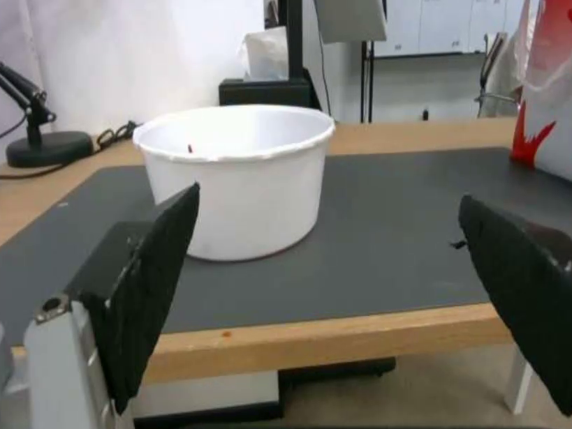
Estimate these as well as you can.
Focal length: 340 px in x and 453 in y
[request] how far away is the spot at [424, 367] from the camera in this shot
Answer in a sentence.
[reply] In camera coordinates, the spot at [424, 367] has a depth of 129.1 centimeters.
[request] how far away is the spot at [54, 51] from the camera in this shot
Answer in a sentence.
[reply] In camera coordinates, the spot at [54, 51] has a depth of 83.1 centimeters.
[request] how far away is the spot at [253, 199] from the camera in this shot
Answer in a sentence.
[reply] In camera coordinates, the spot at [253, 199] has a depth of 33.1 centimeters.
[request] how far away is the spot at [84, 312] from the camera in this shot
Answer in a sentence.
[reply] In camera coordinates, the spot at [84, 312] has a depth of 7.9 centimeters.
